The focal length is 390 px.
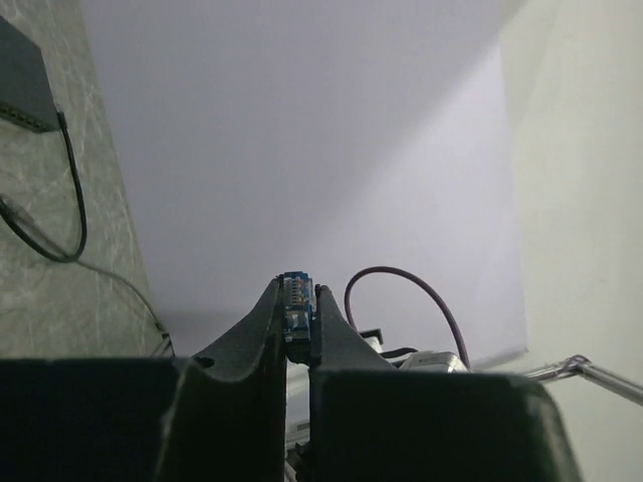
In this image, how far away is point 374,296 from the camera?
903 mm

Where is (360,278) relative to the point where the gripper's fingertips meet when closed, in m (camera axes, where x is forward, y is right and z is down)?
(0.742, 0.096, 0.062)

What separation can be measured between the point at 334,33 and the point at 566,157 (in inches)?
27.33

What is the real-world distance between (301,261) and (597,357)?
0.96 metres

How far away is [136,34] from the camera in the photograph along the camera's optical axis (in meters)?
0.76

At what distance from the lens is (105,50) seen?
75.1 centimetres

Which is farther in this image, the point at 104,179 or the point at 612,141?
the point at 612,141

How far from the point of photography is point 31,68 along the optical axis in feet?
1.41

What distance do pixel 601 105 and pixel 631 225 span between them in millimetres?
354

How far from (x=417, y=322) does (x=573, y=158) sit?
2.038 feet

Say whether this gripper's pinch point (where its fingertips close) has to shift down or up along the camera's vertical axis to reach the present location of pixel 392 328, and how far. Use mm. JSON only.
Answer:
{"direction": "down", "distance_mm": 181}

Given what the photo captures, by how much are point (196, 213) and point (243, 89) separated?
270 mm

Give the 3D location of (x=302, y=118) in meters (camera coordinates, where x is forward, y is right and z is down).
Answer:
(0.827, -0.036, -0.262)

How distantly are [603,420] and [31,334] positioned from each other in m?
1.47

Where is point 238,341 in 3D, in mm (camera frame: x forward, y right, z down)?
(88, -18, 22)

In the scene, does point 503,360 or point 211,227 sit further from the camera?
point 503,360

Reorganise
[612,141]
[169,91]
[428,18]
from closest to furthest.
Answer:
[169,91] → [428,18] → [612,141]

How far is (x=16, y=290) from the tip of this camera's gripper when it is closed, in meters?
0.35

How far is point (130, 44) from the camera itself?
2.491 feet

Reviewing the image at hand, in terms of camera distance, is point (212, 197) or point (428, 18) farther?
point (428, 18)

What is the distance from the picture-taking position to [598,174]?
106.7 centimetres

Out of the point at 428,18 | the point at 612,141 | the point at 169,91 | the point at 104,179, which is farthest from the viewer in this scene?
the point at 612,141

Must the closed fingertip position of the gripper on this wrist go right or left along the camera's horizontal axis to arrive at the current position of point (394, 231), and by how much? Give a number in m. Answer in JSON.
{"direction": "right", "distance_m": 0.173}

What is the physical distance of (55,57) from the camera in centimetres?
56.3

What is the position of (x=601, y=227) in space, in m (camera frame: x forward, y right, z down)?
(1.091, 0.789, -0.045)

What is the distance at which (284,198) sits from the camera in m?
0.83

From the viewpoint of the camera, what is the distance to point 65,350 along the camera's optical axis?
42.2cm
